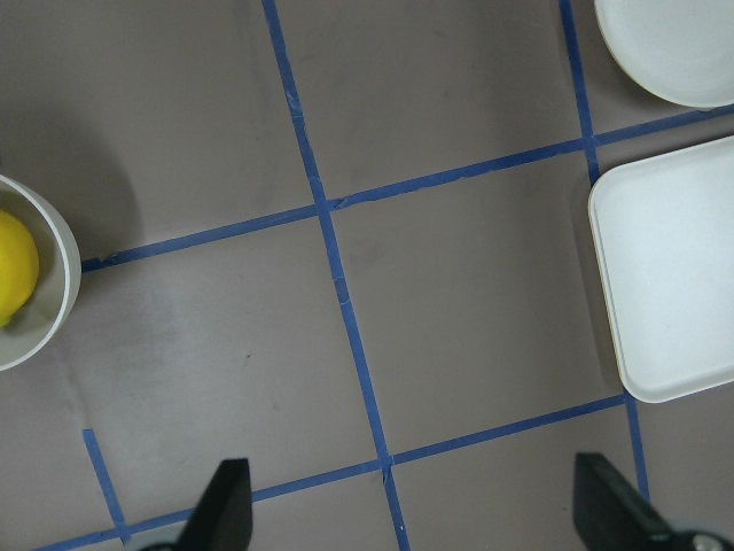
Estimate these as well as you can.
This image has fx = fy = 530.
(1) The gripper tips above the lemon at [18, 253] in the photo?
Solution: no
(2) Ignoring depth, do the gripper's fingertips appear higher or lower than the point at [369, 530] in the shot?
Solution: higher
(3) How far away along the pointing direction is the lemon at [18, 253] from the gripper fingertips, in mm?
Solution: about 244 mm
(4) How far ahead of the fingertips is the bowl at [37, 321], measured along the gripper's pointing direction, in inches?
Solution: about 10.8 in
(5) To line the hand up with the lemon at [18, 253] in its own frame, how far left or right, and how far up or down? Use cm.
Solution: left by 27.5 cm, up by 4.8 cm
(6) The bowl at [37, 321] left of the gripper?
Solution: yes
